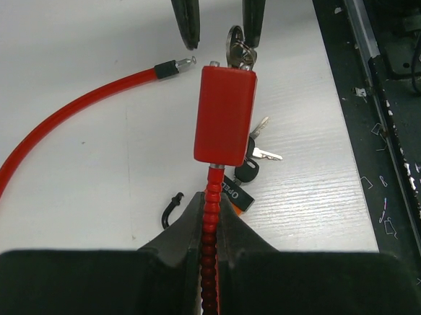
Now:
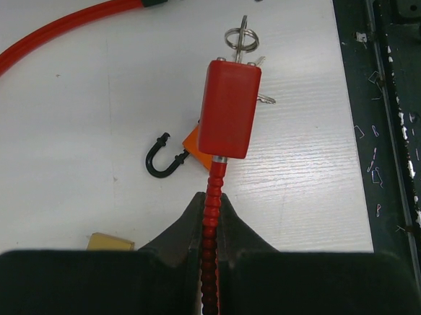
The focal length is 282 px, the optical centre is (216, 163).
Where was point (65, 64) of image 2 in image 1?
[89, 132]
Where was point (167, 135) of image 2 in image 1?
[181, 195]
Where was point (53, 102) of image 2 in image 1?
[78, 167]
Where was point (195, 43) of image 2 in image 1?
hidden
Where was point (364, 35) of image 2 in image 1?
[363, 90]
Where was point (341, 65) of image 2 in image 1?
[343, 121]
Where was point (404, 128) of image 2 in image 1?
[412, 178]
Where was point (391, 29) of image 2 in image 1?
[387, 85]
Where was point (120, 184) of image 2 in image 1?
[138, 242]
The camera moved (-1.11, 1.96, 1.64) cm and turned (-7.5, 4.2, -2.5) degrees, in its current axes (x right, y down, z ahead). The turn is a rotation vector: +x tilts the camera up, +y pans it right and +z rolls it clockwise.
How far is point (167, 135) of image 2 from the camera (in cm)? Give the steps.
Same point in image 1: (181, 195)
Lens distortion: small
With the camera's turn undone = (181, 195) rotated by (7.5, -4.2, 2.5) degrees = (159, 156)
Shift in y = 156 - 135 = 21 px
Pixels from centre = 156 - 163 = -7 px
Depth = (focal length · move down - pixels from centre · move ahead) / shift = (282 · 1.96 - (-7) · 1.64) / 21 = (552.72 - (-11.48)) / 21 = 564.2 / 21 = 26.9 cm
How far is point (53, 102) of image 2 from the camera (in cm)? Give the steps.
Same point in image 1: (78, 167)
Lens distortion: small
With the camera's turn undone = (78, 167) rotated by (7.5, -4.2, 2.5) degrees = (51, 123)
Shift in y = 123 - 102 = 21 px
Pixels from centre = 123 - 163 = -40 px
Depth = (focal length · move down - pixels from centre · move ahead) / shift = (282 · 1.96 - (-40) · 1.64) / 21 = (552.72 - (-65.6)) / 21 = 618.32 / 21 = 29.4 cm
